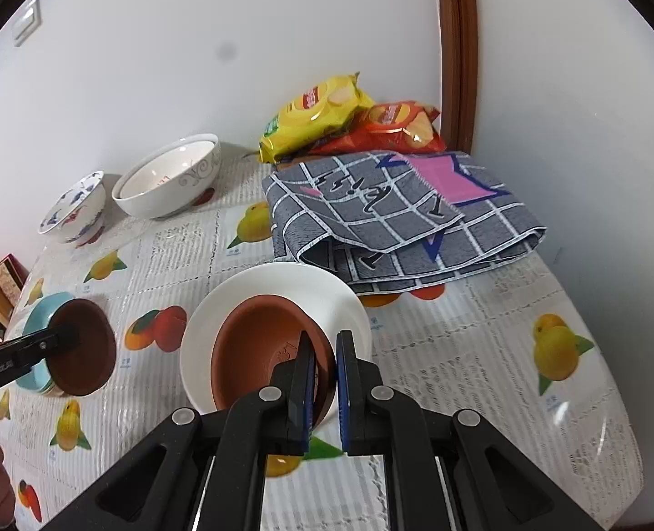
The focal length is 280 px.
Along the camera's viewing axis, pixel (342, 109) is 328 mm out.
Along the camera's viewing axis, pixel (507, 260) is 228 mm out.
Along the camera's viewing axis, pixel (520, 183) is 379 mm out.
